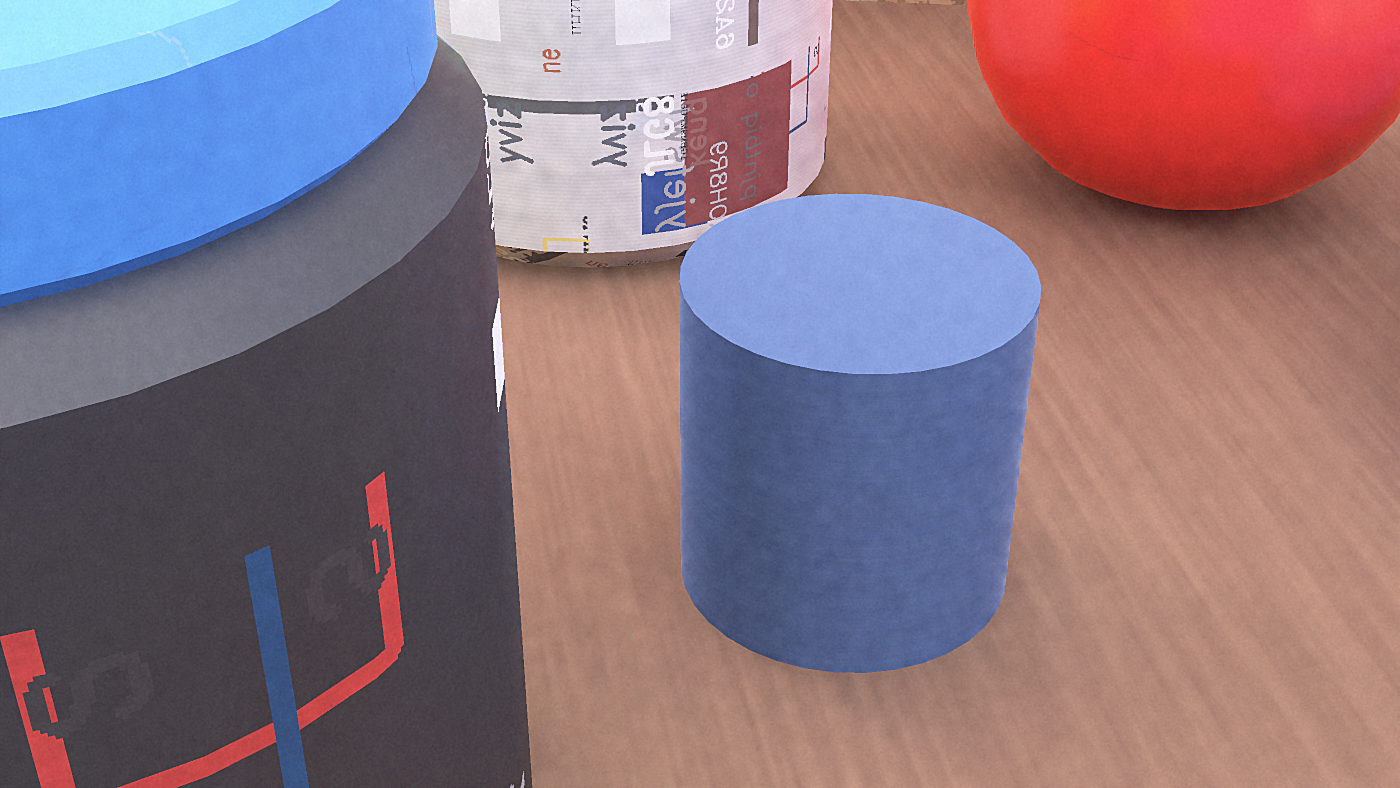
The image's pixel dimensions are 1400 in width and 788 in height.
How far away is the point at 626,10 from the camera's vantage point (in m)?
0.259

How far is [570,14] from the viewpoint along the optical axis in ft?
0.850

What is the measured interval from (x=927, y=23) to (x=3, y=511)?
11.37 inches

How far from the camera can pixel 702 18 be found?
264 mm

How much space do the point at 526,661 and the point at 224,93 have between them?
0.366 feet

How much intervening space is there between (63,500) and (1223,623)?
0.147 meters

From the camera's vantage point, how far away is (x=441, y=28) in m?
0.266

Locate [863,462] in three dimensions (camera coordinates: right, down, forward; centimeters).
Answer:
(1.7, 0.7, 19.4)

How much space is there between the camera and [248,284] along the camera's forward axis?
118 mm

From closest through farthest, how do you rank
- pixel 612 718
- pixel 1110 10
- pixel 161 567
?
1. pixel 161 567
2. pixel 612 718
3. pixel 1110 10

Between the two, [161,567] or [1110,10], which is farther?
[1110,10]

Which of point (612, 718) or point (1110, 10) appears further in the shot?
point (1110, 10)

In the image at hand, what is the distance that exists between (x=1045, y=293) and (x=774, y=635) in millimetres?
96

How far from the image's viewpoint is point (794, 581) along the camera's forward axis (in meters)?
0.204

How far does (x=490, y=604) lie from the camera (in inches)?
6.13

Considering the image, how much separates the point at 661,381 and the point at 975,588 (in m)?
0.068

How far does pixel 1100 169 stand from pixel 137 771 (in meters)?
0.199

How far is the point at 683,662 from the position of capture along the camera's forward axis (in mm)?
212

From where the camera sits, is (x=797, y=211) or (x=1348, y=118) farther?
(x=1348, y=118)

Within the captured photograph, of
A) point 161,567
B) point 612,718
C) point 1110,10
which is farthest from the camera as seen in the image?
point 1110,10

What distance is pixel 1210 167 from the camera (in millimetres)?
277

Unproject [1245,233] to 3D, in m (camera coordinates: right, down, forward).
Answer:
(0.090, -0.026, 0.299)

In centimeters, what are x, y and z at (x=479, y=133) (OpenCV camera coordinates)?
(-1.7, -2.0, 14.2)
